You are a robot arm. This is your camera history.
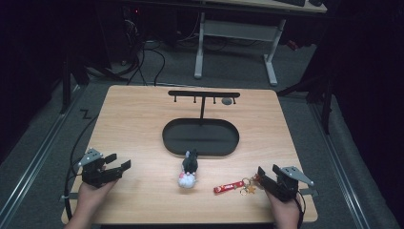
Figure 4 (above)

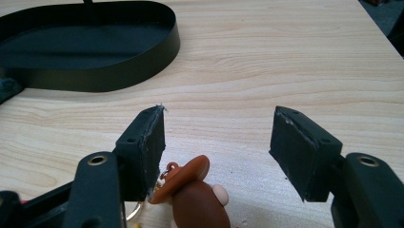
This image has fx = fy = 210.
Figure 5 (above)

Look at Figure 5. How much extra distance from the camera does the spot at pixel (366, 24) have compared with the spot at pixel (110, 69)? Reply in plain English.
48 millimetres more distance.
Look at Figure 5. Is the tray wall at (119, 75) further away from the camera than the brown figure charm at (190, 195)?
Yes.
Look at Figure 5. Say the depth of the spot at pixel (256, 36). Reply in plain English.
Roughly 252 millimetres.
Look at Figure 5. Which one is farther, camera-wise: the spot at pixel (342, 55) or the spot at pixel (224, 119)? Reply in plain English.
That's the spot at pixel (342, 55).
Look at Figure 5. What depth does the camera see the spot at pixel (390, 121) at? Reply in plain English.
The depth is 152 millimetres.
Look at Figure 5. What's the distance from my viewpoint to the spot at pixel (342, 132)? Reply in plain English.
Roughly 150 millimetres from the viewpoint.
